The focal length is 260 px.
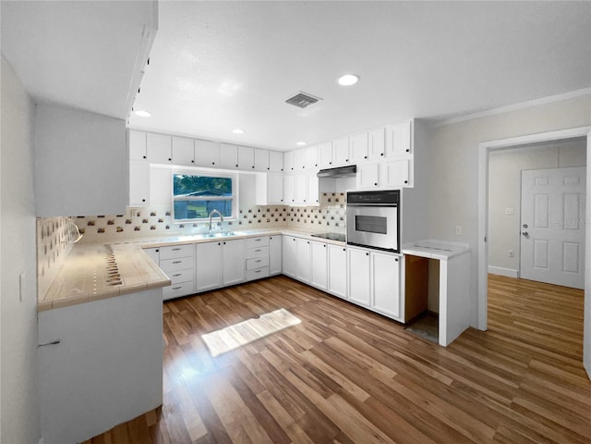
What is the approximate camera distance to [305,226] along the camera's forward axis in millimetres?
5215

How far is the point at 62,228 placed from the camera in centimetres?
255

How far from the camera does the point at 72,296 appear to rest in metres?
1.53

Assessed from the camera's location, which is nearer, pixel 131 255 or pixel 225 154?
pixel 131 255

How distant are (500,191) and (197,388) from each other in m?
5.68

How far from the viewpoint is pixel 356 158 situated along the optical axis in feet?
11.8

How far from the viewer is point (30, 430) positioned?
1.29m

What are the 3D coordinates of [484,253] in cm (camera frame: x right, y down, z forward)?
(205, 35, 285)

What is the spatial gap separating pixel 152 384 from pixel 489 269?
5.70 m

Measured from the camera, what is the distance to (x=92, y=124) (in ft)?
5.60

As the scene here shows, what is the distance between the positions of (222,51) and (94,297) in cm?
169

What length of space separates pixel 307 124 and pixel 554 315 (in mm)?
3775

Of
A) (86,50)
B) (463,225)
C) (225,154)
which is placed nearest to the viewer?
(86,50)

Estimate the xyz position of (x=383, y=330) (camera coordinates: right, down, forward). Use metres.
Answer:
(0.96, 1.18, 2.86)

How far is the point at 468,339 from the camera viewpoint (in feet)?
8.86

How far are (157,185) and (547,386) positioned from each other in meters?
4.83

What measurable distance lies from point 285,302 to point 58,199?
106 inches

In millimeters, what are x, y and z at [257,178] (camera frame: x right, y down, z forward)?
(-737, -844, 5047)

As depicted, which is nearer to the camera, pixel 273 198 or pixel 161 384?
pixel 161 384

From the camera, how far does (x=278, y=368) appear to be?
2.22 m

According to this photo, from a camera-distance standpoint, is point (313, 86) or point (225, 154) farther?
point (225, 154)

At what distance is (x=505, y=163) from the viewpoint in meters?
4.79

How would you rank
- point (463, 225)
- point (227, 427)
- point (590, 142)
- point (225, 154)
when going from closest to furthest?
point (227, 427) < point (590, 142) < point (463, 225) < point (225, 154)
